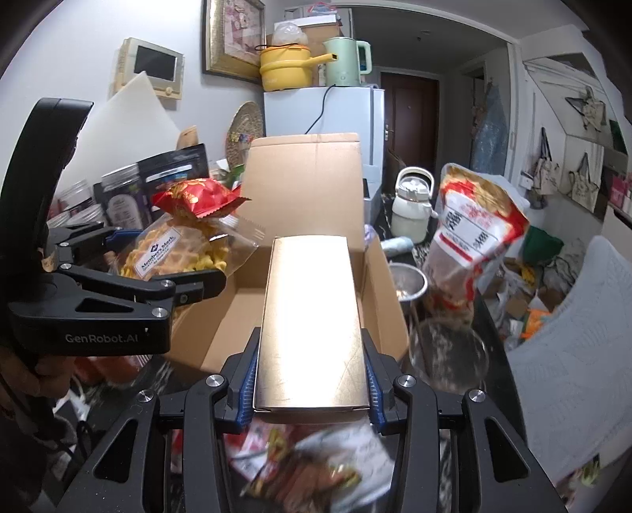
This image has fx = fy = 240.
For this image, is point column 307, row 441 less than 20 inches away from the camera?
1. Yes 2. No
1
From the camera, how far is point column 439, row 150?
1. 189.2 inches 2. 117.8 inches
2
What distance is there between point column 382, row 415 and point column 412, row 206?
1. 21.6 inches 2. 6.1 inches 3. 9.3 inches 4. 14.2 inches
1
